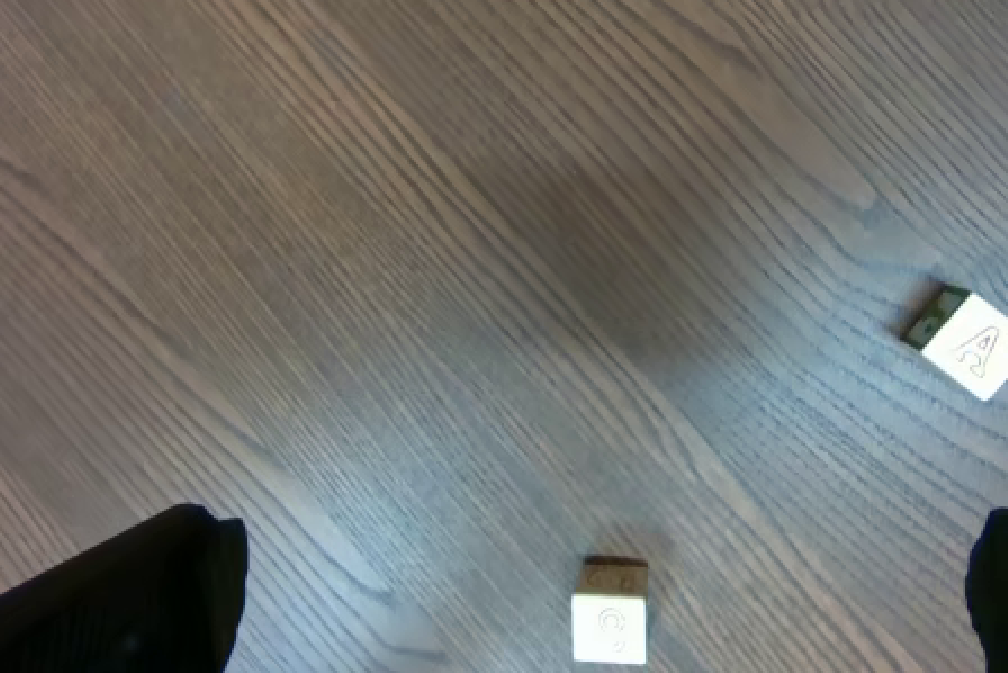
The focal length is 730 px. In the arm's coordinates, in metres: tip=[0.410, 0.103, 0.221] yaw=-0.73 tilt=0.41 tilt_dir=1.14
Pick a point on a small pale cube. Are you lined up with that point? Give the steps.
Small pale cube: at (608, 602)
Spot straight below the gripper: (642, 337)
Error right in the picture ~ -0.011 m
Error up in the picture ~ -0.108 m
Picture right, in the arm's axes = (cos(yaw), sin(yaw)) = (cos(-0.73), sin(-0.73)) = (0.745, -0.667)
Picture up, in the arm's axes = (-sin(yaw), cos(yaw)) = (0.667, 0.745)
Move = error right * picture right + error up * picture up = -0.011 * (0.745, -0.667) + (-0.108) * (0.667, 0.745) = (-0.080, -0.073) m
Goal = tip + move = (0.410, 0.103) + (-0.080, -0.073) = (0.330, 0.030) m
Distance to move = sqrt((-0.080)**2 + (-0.073)**2) = 0.108 m
Lined up (within 0.02 m)? 0.108 >= 0.02, so no
